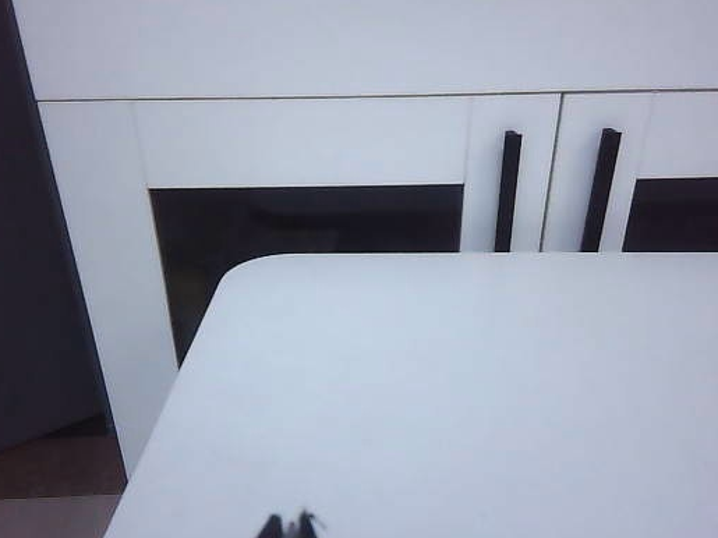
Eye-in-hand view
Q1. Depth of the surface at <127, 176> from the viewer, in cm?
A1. 50.8 centimeters

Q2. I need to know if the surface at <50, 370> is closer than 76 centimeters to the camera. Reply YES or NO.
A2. NO

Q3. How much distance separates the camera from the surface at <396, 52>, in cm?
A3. 47.4 centimeters

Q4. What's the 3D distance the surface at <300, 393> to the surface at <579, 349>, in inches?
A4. 6.6 inches

